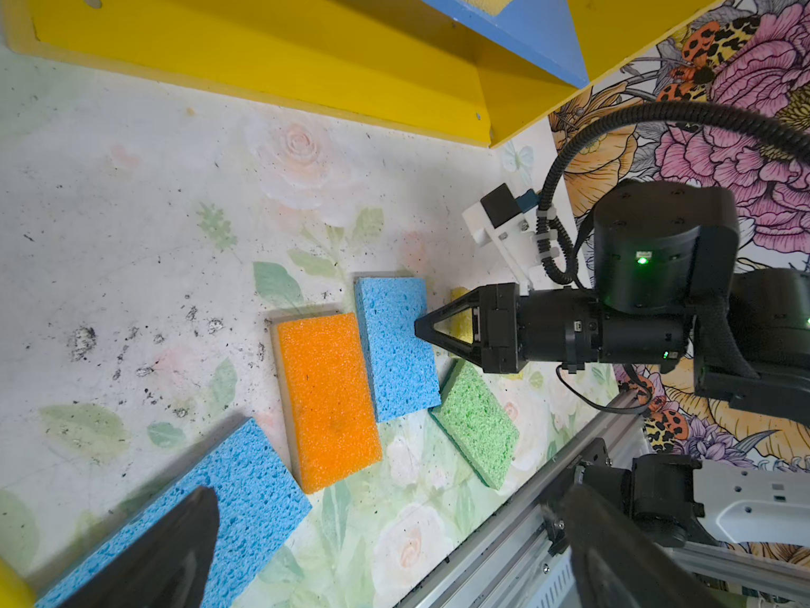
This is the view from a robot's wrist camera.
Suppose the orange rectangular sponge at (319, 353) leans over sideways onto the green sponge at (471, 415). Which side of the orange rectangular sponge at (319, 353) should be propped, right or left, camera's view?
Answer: right
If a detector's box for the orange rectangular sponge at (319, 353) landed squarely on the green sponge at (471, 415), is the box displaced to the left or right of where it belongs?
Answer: right
